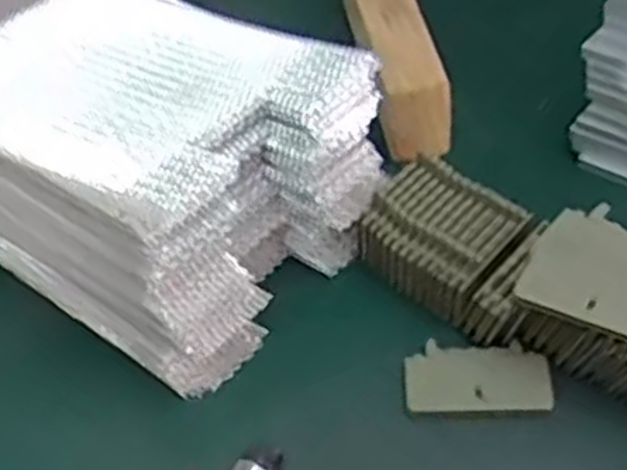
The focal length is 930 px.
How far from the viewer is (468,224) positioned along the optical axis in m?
0.61

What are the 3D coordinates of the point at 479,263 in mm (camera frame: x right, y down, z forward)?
(102, 18, 585)

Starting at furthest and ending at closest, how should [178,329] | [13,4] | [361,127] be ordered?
[13,4] > [361,127] > [178,329]

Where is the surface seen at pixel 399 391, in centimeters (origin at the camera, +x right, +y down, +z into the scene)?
(5.2, 9.6, 57.3)

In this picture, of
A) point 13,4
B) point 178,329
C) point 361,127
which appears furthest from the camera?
point 13,4

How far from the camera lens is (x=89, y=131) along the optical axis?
0.57 m

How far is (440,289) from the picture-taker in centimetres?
59.3

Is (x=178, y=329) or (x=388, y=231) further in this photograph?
(x=388, y=231)

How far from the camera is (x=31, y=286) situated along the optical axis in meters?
0.65

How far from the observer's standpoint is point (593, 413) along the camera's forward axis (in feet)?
1.81

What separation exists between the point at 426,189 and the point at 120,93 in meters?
0.21

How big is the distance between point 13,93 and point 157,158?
0.14 metres

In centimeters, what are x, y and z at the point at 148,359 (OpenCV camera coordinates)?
(-10.7, 8.0, 59.2)

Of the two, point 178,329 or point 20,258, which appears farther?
point 20,258

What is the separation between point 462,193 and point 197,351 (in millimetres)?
206

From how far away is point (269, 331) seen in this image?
61.9 centimetres

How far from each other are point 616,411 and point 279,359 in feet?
0.67

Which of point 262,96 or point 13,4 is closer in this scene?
point 262,96

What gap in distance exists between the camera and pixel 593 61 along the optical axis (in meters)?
0.66

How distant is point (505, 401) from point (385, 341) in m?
0.09

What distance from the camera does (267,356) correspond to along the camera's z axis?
23.76 inches

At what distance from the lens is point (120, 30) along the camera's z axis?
2.160 ft

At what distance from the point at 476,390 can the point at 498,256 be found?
8.6 centimetres
